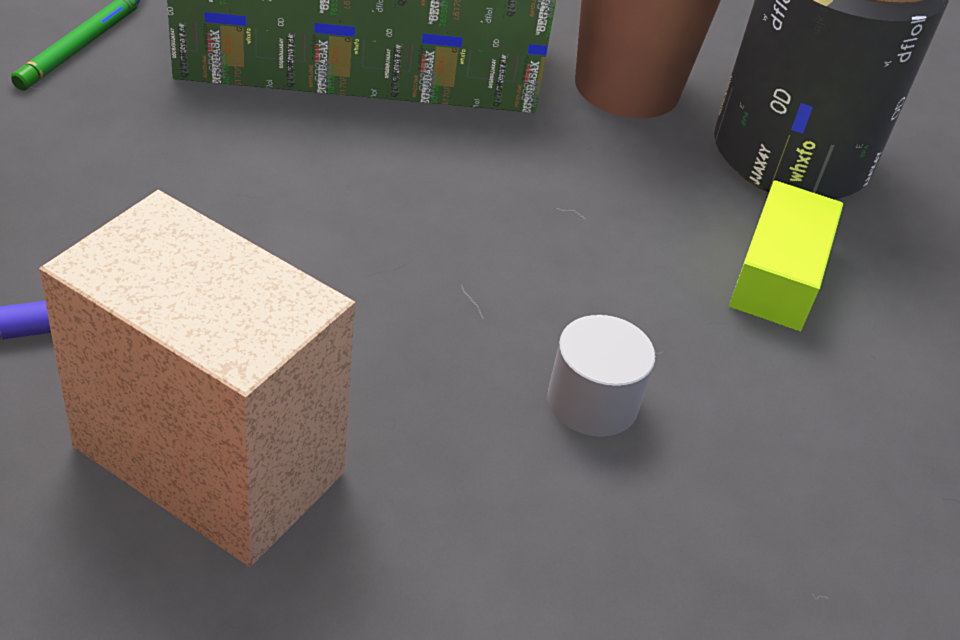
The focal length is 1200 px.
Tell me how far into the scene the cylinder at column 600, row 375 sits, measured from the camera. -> 440 mm
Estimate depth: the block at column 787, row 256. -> 507 mm
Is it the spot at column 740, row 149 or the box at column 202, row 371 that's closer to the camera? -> the box at column 202, row 371
